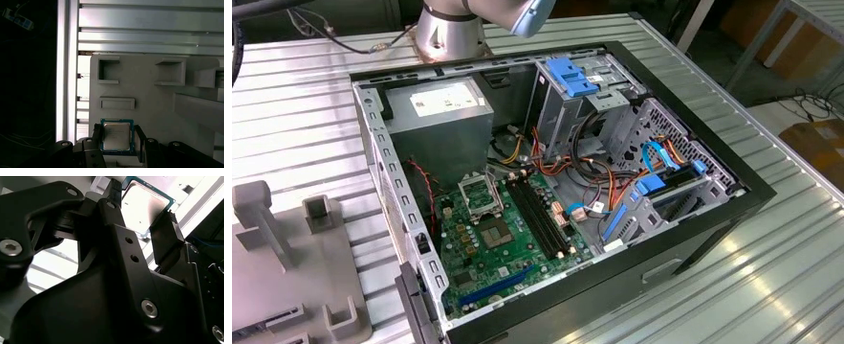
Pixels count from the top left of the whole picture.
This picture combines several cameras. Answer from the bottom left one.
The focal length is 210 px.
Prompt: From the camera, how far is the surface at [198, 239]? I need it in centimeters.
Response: 121.6

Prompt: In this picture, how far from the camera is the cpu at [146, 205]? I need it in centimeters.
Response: 14.8

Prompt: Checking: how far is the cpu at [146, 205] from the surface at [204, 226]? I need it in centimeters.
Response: 118.2

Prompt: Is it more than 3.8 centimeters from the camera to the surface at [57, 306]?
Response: yes

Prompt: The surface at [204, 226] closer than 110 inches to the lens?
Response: yes

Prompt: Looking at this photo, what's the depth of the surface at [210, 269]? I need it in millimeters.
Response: 120

